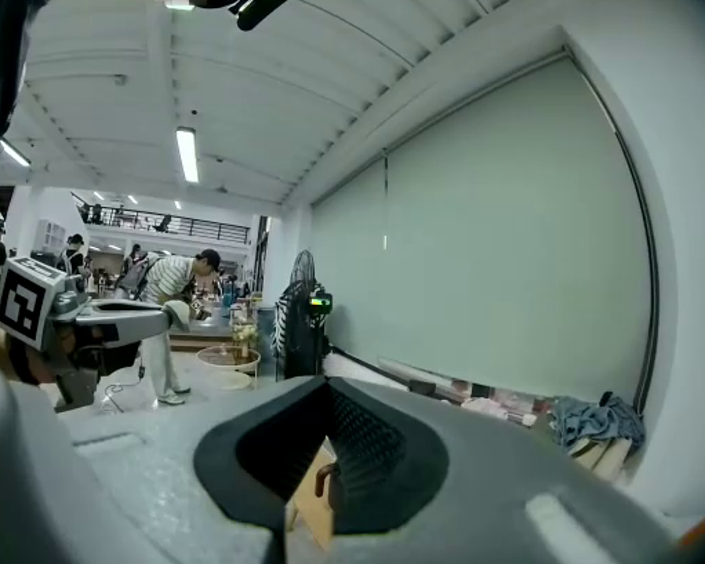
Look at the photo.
> How far off is pixel (367, 428) from whoever took this picture (meters)? Format: JSON
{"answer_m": 0.08}
> Farther one, pixel (451, 371) or pixel (177, 224)? Format: JSON
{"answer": "pixel (177, 224)"}
> Where along the depth axis is pixel (331, 141), counting from the camera (meters)? Format: JSON
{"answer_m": 1.97}
> How far is pixel (367, 428) located from pixel (451, 371) (meters)? Format: JSON
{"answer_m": 1.37}
> If I'm looking through this camera, how far away is pixel (206, 235) (meters)? Format: JSON
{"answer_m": 4.43}
> Range to pixel (486, 393) (meters)? Format: JSON
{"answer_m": 1.03}
